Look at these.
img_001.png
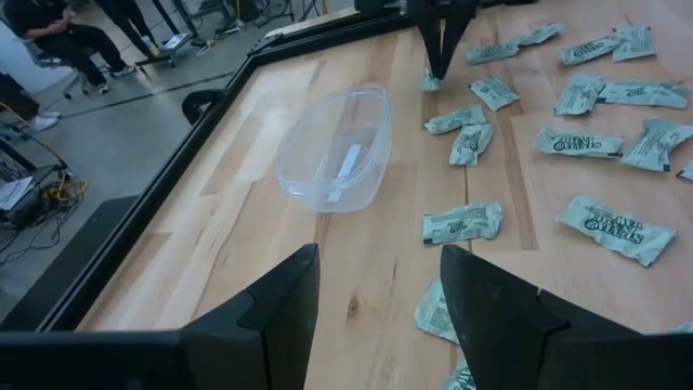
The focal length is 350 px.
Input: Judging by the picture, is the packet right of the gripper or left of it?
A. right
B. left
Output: A
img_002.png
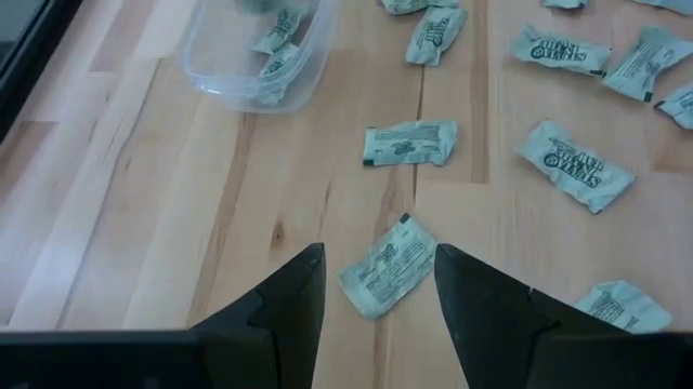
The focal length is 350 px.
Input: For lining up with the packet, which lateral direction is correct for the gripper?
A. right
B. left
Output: A
